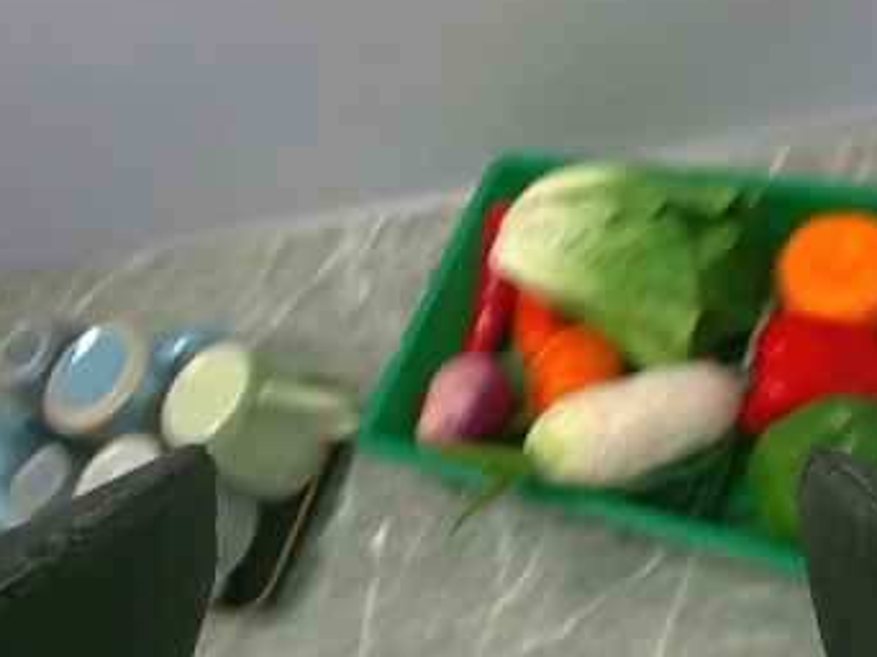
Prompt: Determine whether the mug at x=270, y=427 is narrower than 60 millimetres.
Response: no

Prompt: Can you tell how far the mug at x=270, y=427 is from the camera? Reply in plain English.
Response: Close to 676 millimetres.

